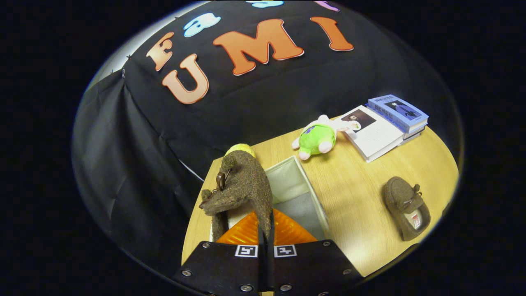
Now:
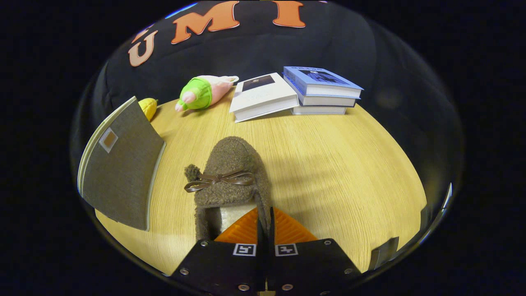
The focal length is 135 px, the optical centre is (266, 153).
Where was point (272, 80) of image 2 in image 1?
[371, 118]
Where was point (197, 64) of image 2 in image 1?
[276, 102]
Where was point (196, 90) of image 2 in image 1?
[330, 139]
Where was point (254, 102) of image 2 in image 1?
[381, 144]
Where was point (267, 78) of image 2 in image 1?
[362, 114]
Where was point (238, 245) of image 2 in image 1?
on the gripper
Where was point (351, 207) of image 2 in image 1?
out of view
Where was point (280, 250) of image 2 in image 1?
on the gripper
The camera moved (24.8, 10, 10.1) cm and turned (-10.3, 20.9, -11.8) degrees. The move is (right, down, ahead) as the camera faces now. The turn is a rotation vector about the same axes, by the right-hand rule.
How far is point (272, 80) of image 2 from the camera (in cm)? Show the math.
Same point in image 1: (371, 118)
Lens distortion: too large to triangulate
Depth: about 36.0 cm
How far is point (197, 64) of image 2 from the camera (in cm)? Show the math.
Same point in image 1: (276, 102)
Lens distortion: too large to triangulate
Depth: about 45.6 cm
